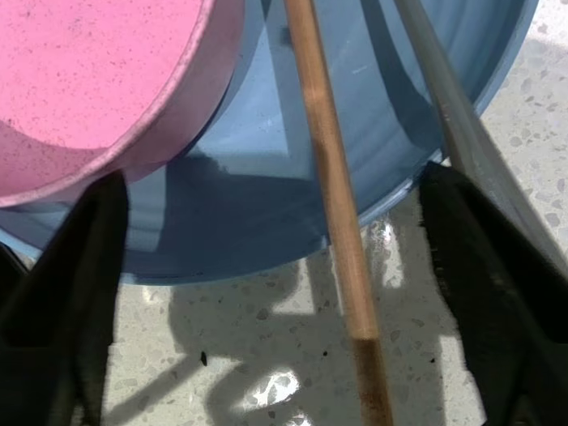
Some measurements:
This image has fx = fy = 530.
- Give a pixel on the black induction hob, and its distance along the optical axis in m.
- This image doesn't seem to have a black induction hob in it.
- distance from camera to the pink bowl located at [12, 51] (m)?
- 0.162 metres
- What's the distance from my viewpoint to pixel [381, 70] (m)?
- 0.156 metres
- How far would I have to move to get from the light-blue plate located at [475, 0] to pixel [450, 357] in a straight line (m)?
- 0.101 metres
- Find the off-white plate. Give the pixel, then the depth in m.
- The camera can't see the off-white plate from here.
